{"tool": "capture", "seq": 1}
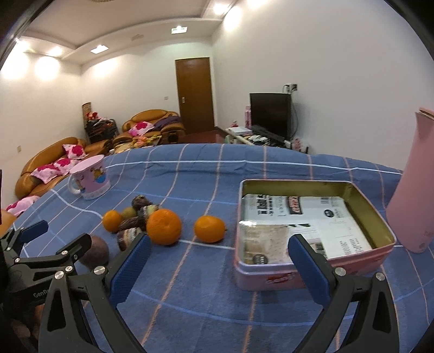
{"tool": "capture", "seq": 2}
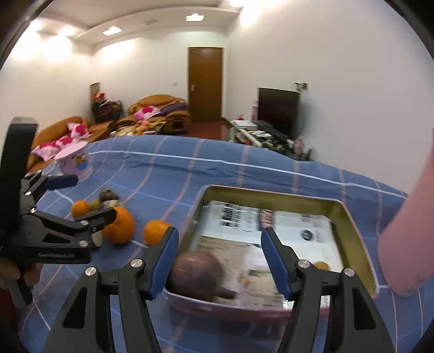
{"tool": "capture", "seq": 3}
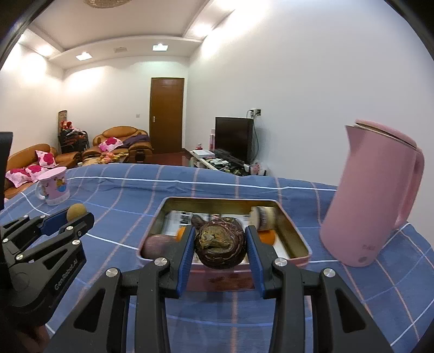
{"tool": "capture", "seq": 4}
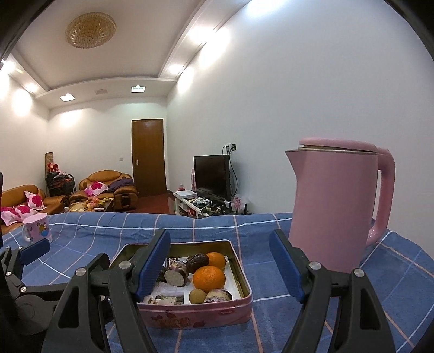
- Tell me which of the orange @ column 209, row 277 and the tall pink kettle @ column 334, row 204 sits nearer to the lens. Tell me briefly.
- The tall pink kettle is closest.
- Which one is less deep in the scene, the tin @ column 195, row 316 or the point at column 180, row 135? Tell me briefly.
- It's the tin @ column 195, row 316.
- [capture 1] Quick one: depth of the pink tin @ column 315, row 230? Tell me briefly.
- Somewhere near 0.205 m.
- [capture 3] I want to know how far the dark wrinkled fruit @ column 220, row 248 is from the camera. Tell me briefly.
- It's roughly 0.102 m from the lens.
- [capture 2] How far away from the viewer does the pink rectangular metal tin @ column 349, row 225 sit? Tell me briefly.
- Roughly 0.159 m from the viewpoint.
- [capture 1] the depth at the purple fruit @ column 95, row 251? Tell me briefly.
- Close to 0.152 m.
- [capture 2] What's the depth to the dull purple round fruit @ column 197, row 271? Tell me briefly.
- The camera is 0.115 m from the dull purple round fruit @ column 197, row 271.
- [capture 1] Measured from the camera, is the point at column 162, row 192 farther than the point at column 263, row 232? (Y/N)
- Y
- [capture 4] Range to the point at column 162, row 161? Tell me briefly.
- Roughly 4.370 m.
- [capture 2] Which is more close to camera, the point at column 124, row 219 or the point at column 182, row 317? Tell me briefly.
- The point at column 182, row 317.
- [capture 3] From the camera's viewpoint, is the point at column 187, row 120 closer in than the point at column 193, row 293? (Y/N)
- N
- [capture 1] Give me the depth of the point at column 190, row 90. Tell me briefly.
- Looks like 3.742 m.
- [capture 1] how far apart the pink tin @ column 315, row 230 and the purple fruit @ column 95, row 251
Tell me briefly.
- Estimated: 0.295 m.
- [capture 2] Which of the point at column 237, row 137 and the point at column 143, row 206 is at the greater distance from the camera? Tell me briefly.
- The point at column 237, row 137 is the farther one.
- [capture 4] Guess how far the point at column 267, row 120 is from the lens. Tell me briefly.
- The depth is 1.260 m.
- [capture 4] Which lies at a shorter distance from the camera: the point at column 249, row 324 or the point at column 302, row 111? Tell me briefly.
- The nearer one is the point at column 249, row 324.
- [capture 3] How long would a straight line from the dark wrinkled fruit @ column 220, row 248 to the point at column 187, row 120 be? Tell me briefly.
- About 4.386 m apart.
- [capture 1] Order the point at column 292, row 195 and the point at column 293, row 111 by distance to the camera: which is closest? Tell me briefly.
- The point at column 292, row 195.
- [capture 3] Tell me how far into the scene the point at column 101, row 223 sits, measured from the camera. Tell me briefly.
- The depth is 0.261 m.
